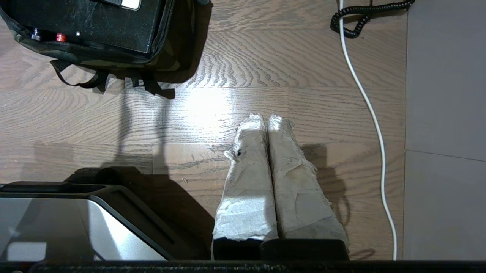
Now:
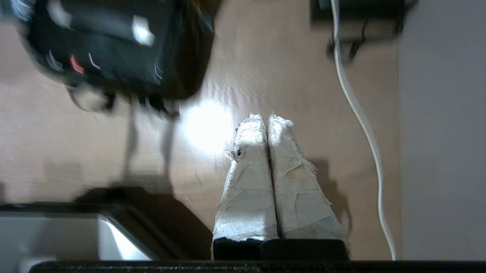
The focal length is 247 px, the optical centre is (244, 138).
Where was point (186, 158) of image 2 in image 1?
[182, 137]
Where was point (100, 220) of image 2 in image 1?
[91, 203]
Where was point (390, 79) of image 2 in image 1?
[398, 53]
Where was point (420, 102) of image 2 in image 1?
[430, 78]
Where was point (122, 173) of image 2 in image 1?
[113, 153]
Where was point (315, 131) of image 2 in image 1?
[318, 109]
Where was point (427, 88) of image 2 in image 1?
[440, 62]
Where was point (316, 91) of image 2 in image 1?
[320, 66]
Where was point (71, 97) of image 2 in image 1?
[55, 71]
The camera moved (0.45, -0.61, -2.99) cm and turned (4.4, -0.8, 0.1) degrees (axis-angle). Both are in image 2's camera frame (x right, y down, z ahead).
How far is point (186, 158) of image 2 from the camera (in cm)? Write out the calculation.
Match in image 1: (182, 137)
Lens distortion: small
With the camera's turn undone = (182, 137) rotated by (-4.4, 0.8, -0.1) degrees = (186, 156)
Shift in y = 156 - 158 = -2 px, too small to triangulate
Depth by eye ≈ 60.4 cm
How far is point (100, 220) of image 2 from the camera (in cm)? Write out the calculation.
Match in image 1: (91, 203)
Lens distortion: small
With the camera's turn undone = (91, 203) rotated by (-4.4, 0.8, -0.1) degrees = (92, 223)
Shift in x = 92 - 100 = -8 px, too small to triangulate
Depth by eye ≈ 40.1 cm
